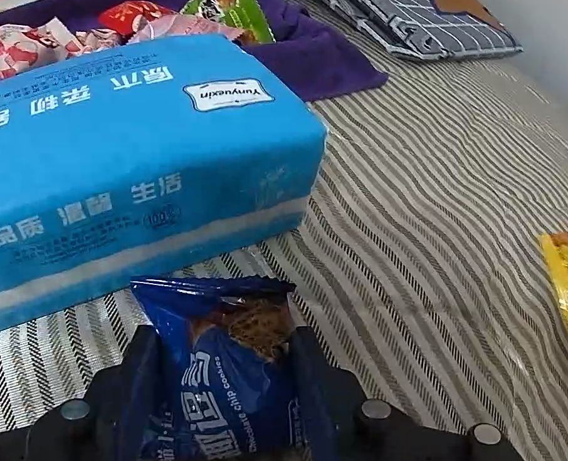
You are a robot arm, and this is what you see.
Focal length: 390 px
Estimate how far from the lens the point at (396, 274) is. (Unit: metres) It's roughly 0.154 m from the lens.
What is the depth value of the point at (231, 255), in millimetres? I'd say 147 mm.
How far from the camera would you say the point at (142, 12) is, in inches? Estimated at 9.3 in.
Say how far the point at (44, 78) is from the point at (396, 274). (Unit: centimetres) Looks like 15.7 cm.
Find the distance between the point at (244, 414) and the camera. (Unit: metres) Close to 0.099 m.
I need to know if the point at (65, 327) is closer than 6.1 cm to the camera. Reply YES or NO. NO
